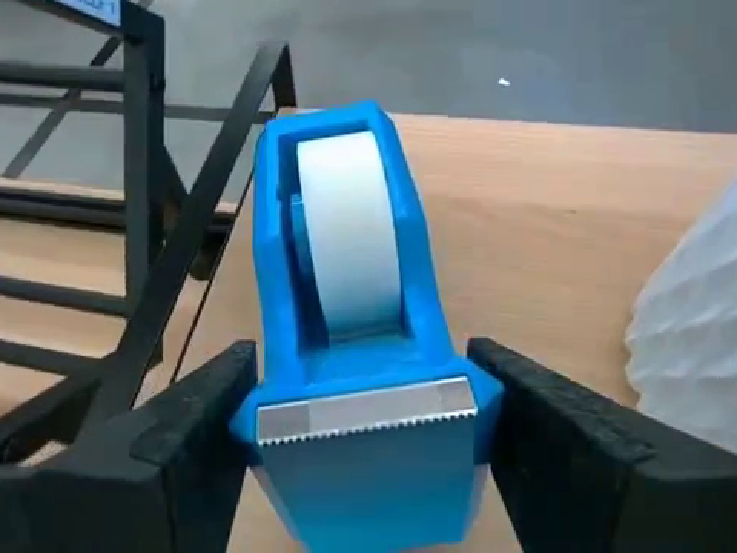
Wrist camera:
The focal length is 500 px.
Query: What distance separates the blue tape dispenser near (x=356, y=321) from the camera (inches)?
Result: Close to 3.5in.
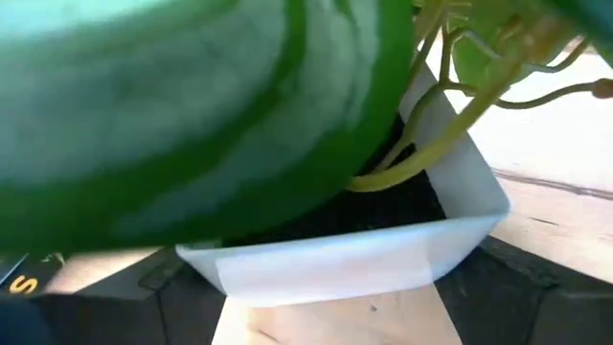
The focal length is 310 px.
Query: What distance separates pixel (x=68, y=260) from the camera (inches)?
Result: Close to 5.2in.
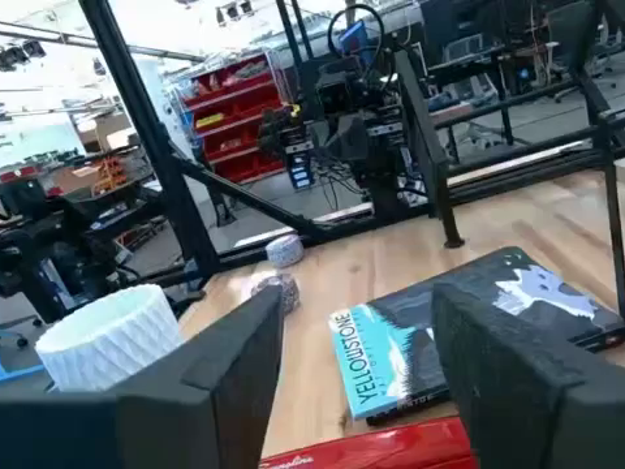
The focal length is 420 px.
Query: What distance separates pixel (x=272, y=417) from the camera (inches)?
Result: Close to 14.8in.
